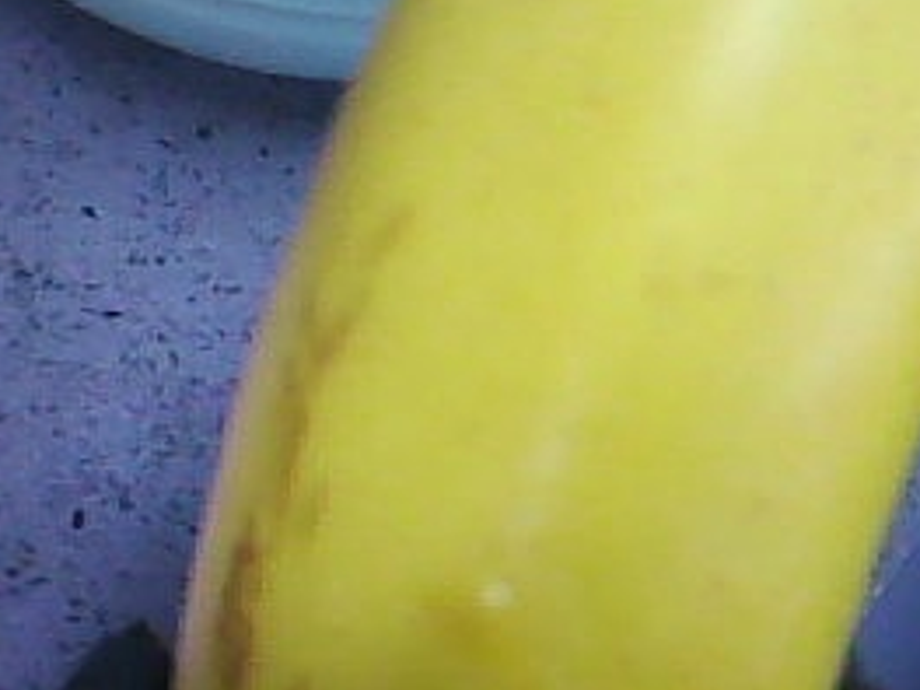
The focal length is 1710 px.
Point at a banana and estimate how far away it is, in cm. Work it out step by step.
Position in the image: (697, 110)
Endpoints: (264, 328), (883, 530)
Size in pixels = sqrt((883 - 264)^2 + (530 - 328)^2) = 651 px
Physical size ≈ 3.6 cm
Distance = focal length * physical size / size in pixels = 1710 * 3.6 / 651 = 9.5 cm
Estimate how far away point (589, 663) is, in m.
0.087
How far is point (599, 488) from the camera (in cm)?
8.6
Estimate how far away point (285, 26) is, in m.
0.258
